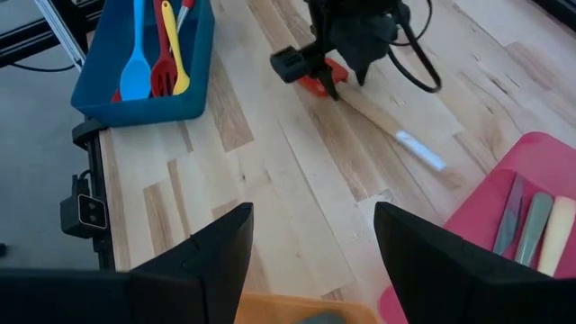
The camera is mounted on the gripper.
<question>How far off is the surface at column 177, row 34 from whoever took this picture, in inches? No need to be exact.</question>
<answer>The depth is 19 inches.</answer>
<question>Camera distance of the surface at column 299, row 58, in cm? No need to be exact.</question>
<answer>About 37 centimetres from the camera.</answer>
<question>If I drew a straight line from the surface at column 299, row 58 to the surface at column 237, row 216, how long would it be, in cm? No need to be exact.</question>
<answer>About 32 centimetres apart.</answer>
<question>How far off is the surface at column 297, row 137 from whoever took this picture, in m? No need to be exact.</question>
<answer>I'd say 0.41 metres.</answer>
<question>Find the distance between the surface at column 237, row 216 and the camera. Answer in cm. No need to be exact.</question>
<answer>9 centimetres or so.</answer>
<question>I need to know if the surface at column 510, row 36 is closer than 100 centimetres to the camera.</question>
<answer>Yes</answer>
